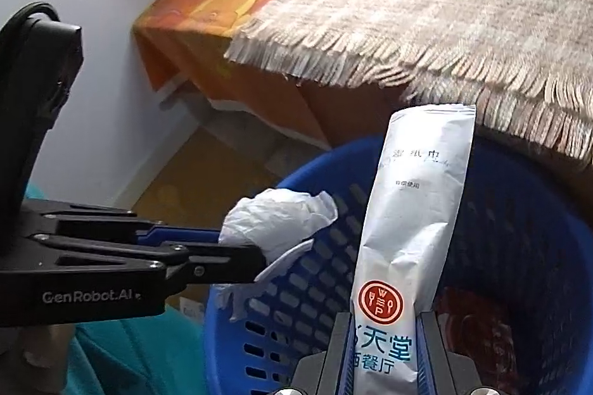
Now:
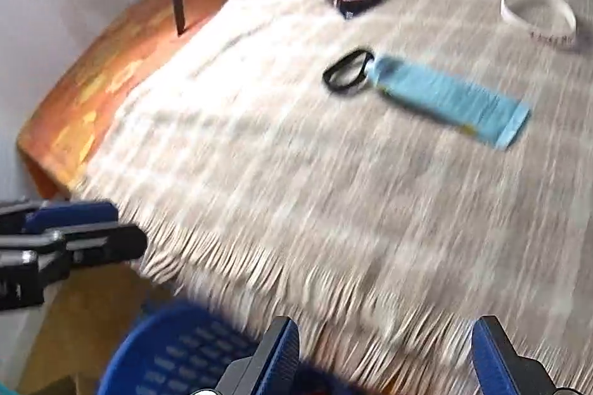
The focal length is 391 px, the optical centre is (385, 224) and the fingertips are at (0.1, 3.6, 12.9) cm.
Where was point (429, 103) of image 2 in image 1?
out of view
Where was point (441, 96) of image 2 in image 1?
out of view
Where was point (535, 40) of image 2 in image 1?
out of view
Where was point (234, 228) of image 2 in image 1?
[480, 48]
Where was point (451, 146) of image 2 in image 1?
out of view
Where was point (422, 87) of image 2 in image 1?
out of view
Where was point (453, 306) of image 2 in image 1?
out of view
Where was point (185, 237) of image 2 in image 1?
[418, 53]
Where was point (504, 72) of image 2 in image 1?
out of view
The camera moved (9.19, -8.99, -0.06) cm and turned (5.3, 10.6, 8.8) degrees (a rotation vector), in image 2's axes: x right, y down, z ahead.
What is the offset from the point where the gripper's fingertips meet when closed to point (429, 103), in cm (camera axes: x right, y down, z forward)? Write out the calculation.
Match in image 1: out of view, so can't triangulate
Depth ≈ 22.3 cm
Right of the camera ≈ 2.6 cm
Down from the camera ≈ -7.1 cm
From the fingertips = (right, down, depth) - fingertips = (2.6, -7.1, 22.3) - (0.1, 3.6, 12.9) = (2.5, -10.7, 9.4) cm
If I closed now, would that point be between the fingertips? no
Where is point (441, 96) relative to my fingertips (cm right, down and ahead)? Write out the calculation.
Match in image 1: out of view, so can't triangulate
Depth ≈ 22.5 cm
Right of the camera ≈ 3.3 cm
Down from the camera ≈ -7.7 cm
From the fingertips = (right, down, depth) - fingertips = (3.3, -7.7, 22.5) - (0.1, 3.6, 12.9) = (3.2, -11.3, 9.6) cm
If I closed now, would that point be between the fingertips? no
